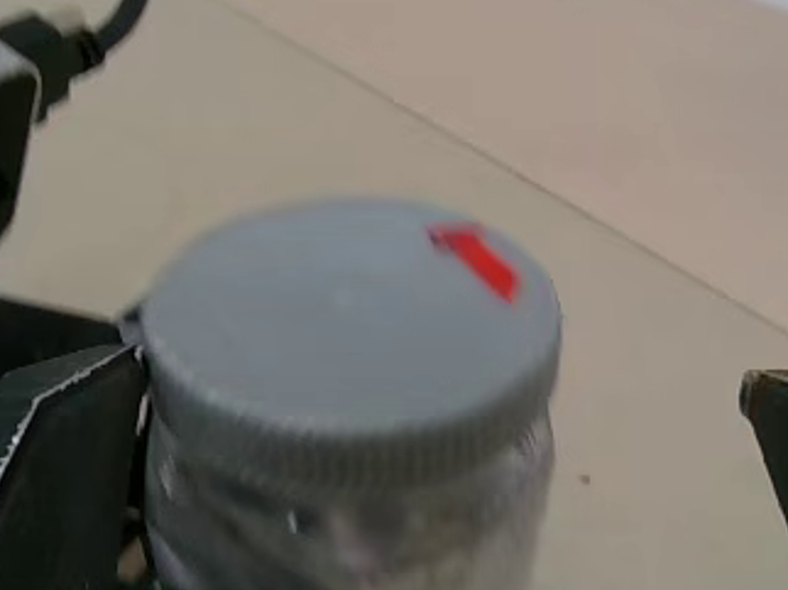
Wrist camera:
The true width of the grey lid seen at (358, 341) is 1.8 inches.
